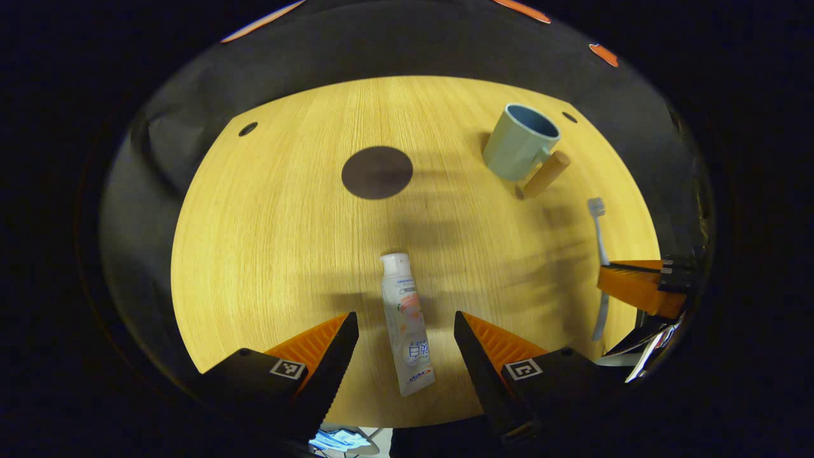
<question>Could you tell me the width of the dark round coaster?
[A] 8.2 centimeters
[B] 15.4 centimeters</question>
<answer>A</answer>
<question>i need the depth for the dark round coaster
[A] 12.8 centimeters
[B] 21.7 centimeters</question>
<answer>B</answer>
<question>Give me the depth of the pale wood-grain table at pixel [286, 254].
[A] 18.2 centimeters
[B] 32.6 centimeters</question>
<answer>A</answer>
